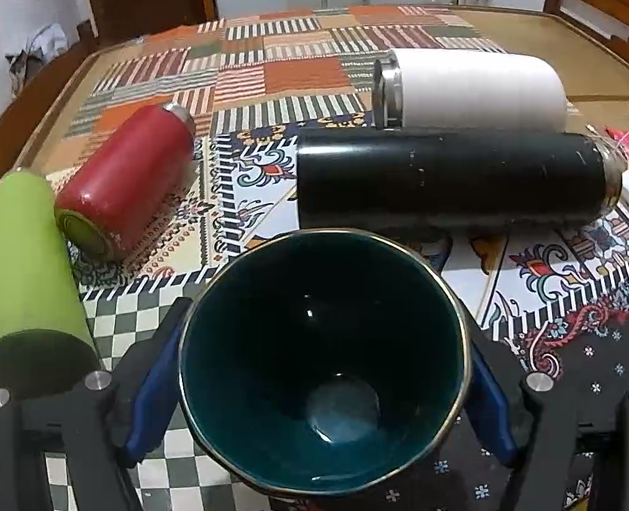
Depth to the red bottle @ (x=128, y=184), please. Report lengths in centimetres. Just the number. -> 21.5
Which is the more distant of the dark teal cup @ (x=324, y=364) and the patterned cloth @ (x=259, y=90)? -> patterned cloth
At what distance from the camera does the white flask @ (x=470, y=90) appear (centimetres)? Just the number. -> 21.1
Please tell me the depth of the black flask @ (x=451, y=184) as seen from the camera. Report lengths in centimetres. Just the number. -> 18.6
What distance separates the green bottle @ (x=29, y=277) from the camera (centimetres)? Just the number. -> 15.4
